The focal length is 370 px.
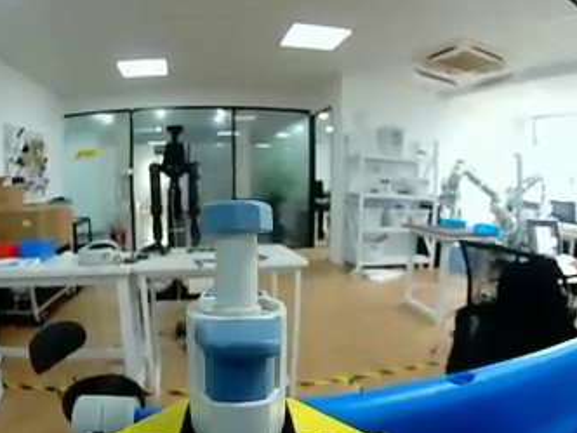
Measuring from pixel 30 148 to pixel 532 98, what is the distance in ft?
21.437

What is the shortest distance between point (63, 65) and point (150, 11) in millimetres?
1698

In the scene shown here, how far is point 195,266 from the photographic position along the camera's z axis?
1550 millimetres

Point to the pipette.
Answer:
(235, 353)

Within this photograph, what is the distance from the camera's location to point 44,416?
4.330 feet

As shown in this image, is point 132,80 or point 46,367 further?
point 132,80

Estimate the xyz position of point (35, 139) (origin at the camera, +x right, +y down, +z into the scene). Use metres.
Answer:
(-3.113, -1.083, 3.803)

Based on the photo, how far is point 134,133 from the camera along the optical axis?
5335 mm

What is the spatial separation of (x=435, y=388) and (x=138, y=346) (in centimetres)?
179.0

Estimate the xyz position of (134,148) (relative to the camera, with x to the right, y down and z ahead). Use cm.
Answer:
(-235.0, -111.2, 535.1)

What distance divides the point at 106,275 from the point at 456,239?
244.7cm

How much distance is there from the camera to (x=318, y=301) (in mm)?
3396

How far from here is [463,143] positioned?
5032 millimetres

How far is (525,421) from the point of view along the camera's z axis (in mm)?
134

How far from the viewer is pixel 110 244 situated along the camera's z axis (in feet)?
5.572

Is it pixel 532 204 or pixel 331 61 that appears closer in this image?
pixel 532 204

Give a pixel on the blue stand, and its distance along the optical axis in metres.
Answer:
[478,423], 0.127 metres

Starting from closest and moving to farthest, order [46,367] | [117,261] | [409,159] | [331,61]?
[46,367] < [117,261] < [331,61] < [409,159]

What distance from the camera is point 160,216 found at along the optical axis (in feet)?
9.597
